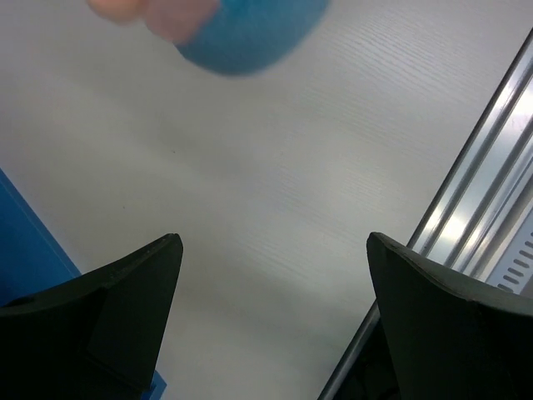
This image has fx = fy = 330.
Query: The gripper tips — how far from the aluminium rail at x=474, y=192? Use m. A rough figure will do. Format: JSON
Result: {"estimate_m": 0.29}
